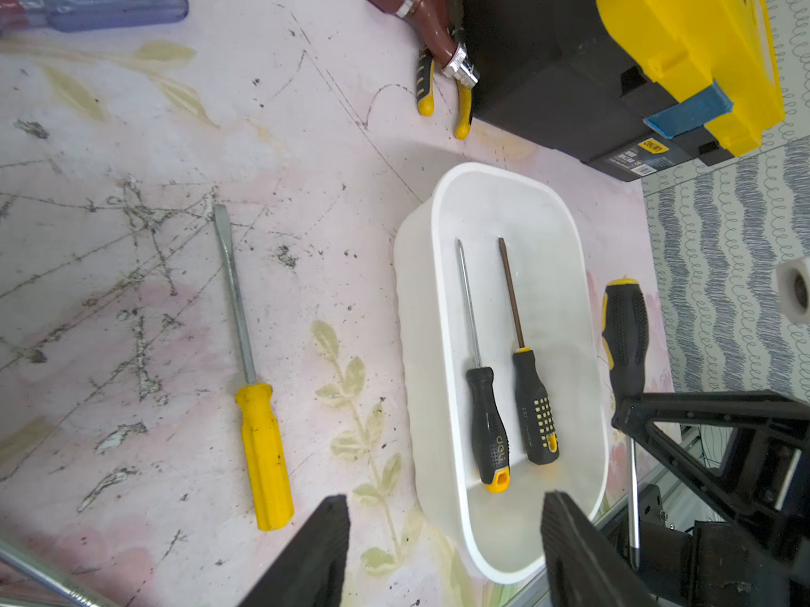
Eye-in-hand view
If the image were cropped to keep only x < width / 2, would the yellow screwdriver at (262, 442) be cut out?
no
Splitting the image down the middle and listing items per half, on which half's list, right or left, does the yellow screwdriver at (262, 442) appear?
left
